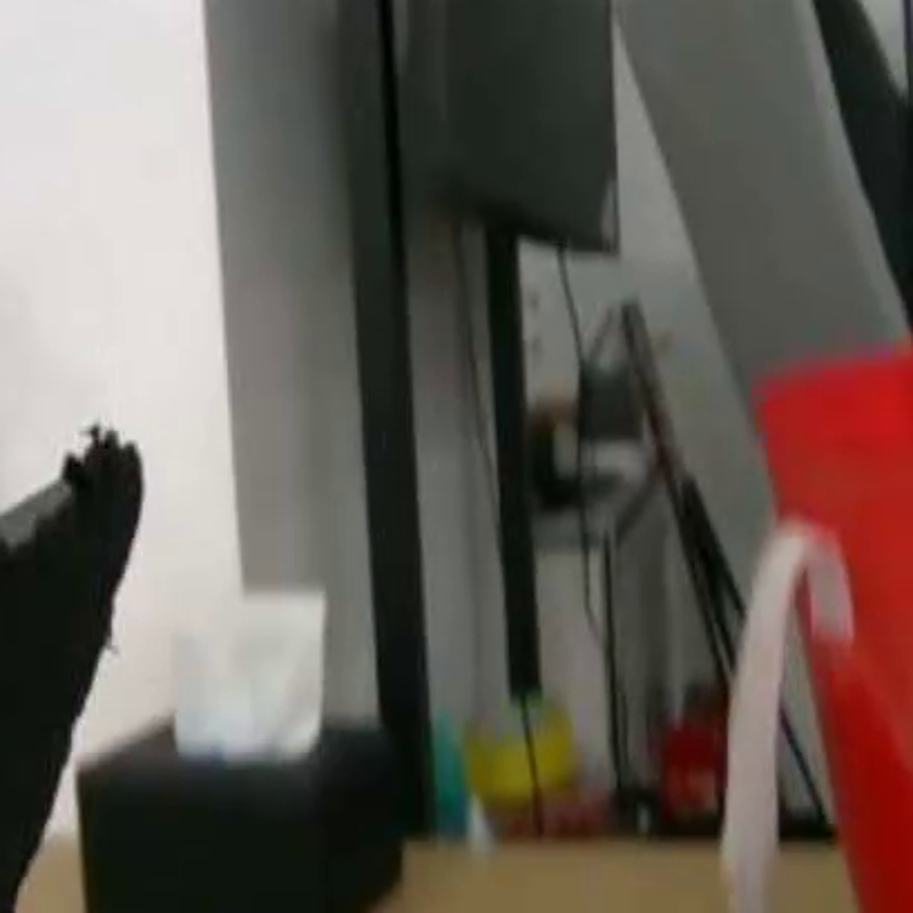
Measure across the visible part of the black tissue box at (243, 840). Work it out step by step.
Physical size ≈ 22.7 cm
Edge pixels: (81, 840), (400, 840)
Size in the image = 400 − 81 = 319 px
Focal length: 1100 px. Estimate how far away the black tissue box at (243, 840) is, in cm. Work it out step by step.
Depth = focal length × physical size / size in the image = 1100 × 22.7 / 319 = 78.3 cm
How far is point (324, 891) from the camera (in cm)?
72.9
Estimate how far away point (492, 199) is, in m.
1.061
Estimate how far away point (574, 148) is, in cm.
138.2
